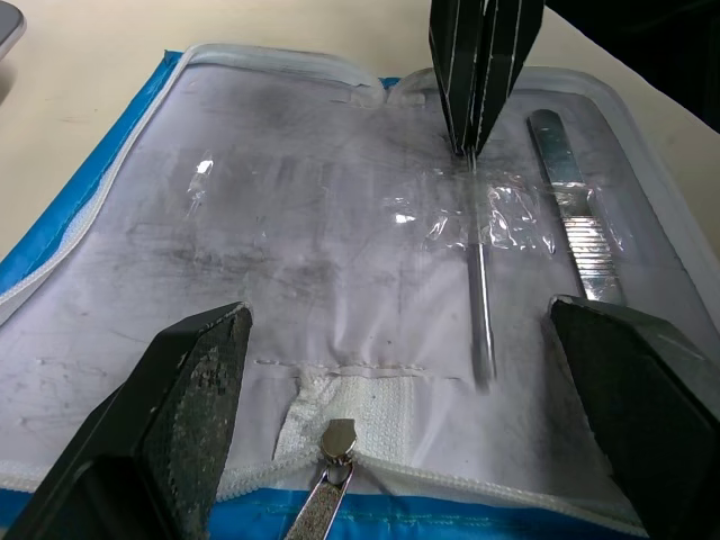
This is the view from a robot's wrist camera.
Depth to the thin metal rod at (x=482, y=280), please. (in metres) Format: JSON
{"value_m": 0.109}
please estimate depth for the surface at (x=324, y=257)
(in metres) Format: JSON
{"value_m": 0.114}
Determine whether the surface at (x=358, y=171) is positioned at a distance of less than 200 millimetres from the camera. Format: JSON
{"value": true}
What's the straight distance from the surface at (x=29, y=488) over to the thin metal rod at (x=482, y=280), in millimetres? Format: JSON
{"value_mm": 99}
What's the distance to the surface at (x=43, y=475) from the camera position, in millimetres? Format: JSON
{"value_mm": 77}
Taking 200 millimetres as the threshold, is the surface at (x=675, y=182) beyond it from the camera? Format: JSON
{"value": false}
